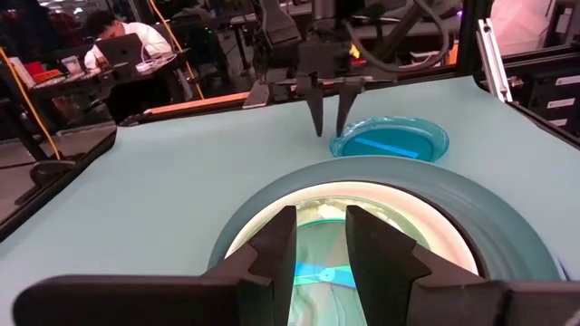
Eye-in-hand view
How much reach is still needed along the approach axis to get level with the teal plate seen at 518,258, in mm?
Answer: Approx. 84mm.
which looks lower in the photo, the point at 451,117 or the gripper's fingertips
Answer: The gripper's fingertips.
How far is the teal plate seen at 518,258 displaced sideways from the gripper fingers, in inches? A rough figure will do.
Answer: Right 6in.
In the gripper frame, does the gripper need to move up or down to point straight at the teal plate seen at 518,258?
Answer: Down.
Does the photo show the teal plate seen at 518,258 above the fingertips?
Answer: No.
